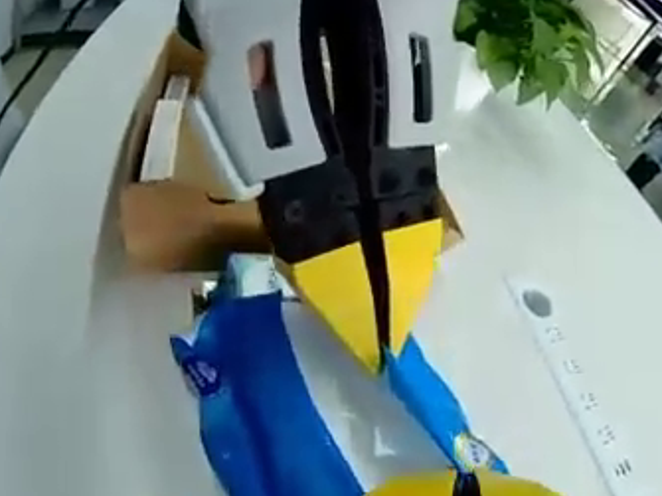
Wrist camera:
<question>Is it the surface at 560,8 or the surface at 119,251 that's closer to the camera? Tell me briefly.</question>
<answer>The surface at 119,251 is closer to the camera.</answer>
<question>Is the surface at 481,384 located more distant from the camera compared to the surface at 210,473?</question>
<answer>yes</answer>
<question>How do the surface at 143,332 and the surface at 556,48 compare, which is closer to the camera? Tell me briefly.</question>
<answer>The surface at 143,332 is closest.</answer>
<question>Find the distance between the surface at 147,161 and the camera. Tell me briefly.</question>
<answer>That's 0.312 m.</answer>
